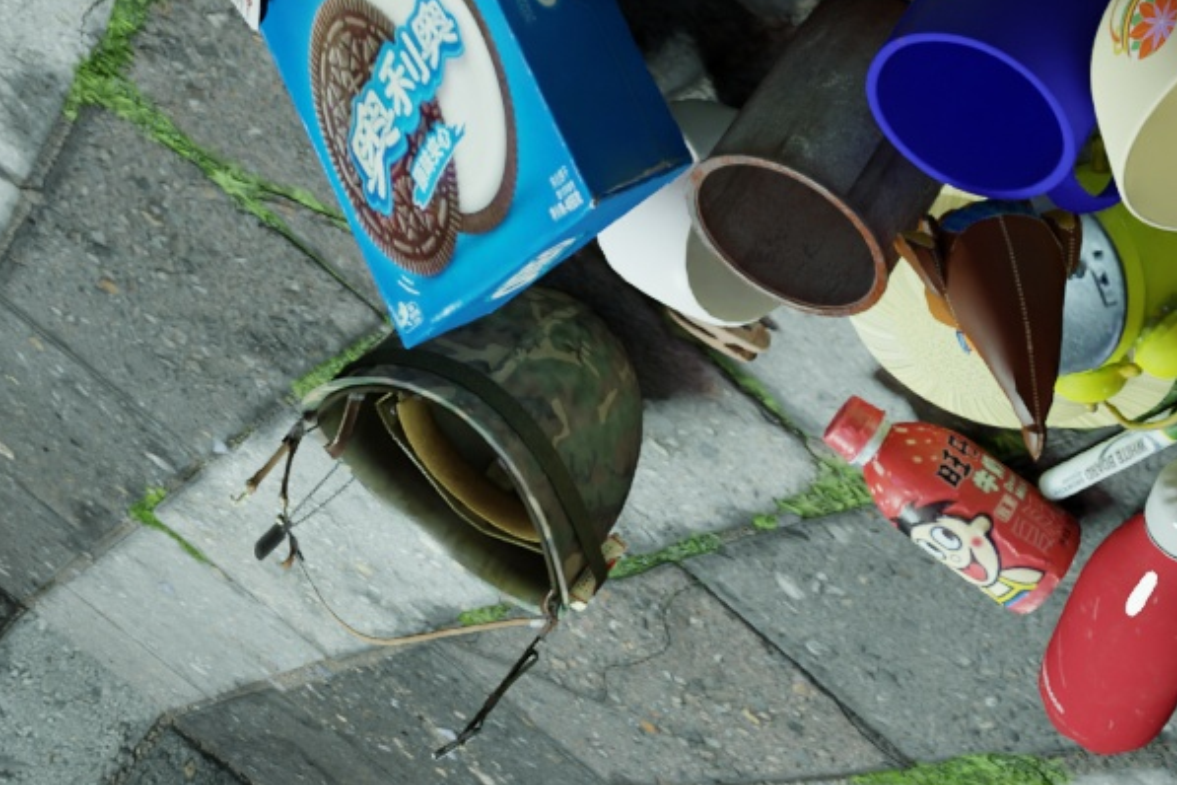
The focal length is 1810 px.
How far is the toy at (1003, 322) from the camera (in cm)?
69.2
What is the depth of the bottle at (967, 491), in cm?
93.9
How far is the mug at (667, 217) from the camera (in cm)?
81.5
